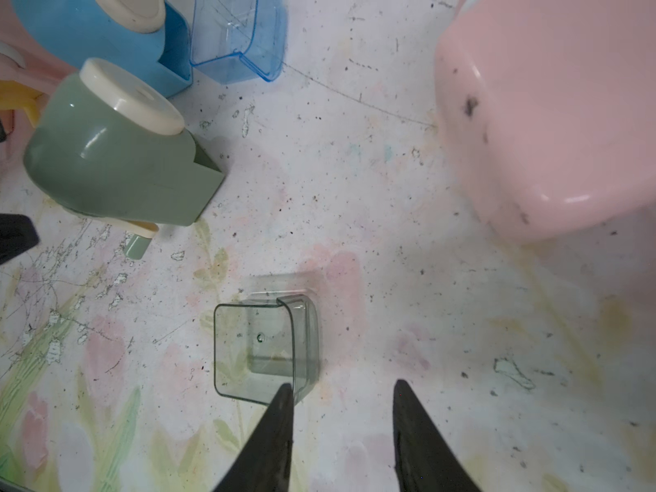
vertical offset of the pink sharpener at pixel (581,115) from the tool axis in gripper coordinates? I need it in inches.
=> 3.3 inches up
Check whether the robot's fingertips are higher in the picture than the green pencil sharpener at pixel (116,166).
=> no
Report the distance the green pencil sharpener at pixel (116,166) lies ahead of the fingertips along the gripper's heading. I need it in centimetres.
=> ~8.2 centimetres
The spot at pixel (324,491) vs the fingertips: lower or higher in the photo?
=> lower
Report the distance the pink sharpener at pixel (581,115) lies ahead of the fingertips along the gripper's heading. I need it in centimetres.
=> ~0.8 centimetres
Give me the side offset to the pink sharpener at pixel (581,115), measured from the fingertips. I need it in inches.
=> 2.2 inches to the right
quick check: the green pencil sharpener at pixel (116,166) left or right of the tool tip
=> left
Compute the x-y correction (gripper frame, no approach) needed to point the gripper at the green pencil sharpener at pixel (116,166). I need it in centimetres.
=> 11.9 centimetres to the left and 5.6 centimetres up
